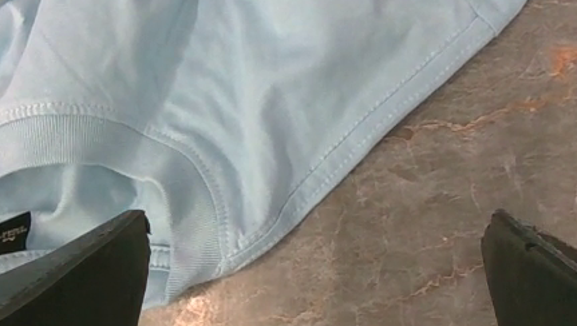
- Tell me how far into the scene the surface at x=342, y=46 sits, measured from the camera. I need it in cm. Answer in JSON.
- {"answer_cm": 23.0}
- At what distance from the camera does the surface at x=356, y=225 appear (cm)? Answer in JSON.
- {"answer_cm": 23.1}
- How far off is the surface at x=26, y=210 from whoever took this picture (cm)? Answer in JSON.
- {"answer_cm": 23.3}
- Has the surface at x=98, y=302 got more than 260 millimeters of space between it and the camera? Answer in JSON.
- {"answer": false}
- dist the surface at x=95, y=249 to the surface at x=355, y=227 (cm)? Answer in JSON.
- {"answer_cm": 13.2}
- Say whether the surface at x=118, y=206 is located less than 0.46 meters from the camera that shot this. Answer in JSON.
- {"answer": true}
